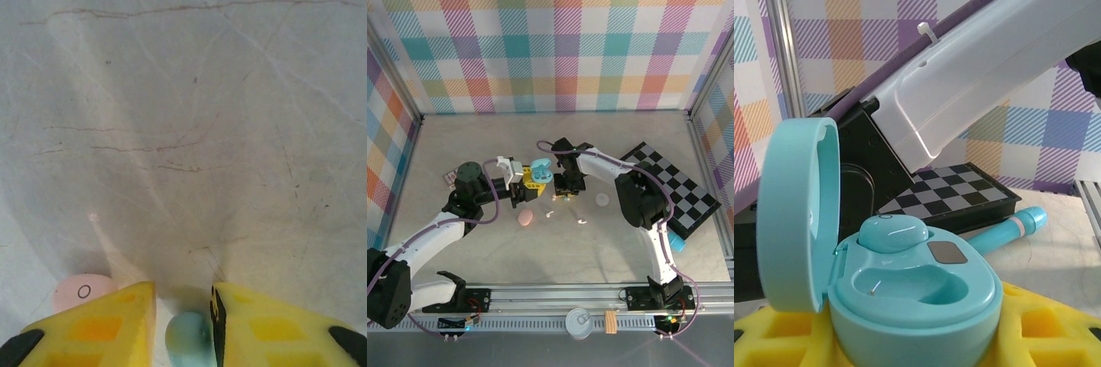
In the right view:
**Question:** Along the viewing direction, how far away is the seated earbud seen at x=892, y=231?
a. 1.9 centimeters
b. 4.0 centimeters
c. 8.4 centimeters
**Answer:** c.

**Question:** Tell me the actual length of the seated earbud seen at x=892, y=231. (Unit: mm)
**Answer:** 20 millimeters

